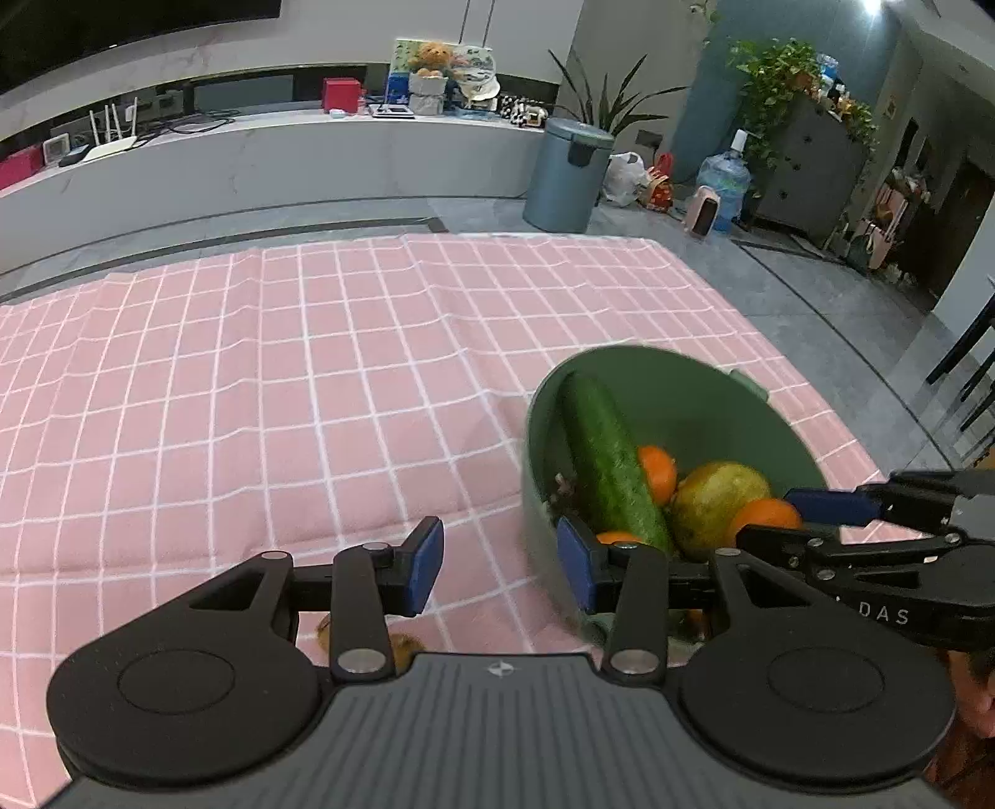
Toward the cucumber: must the pink checked cloth located at (305, 400) shift left or right in the frame?
Right.
Would the cucumber be too wide for fingers opened to 2 cm? True or false?
True.
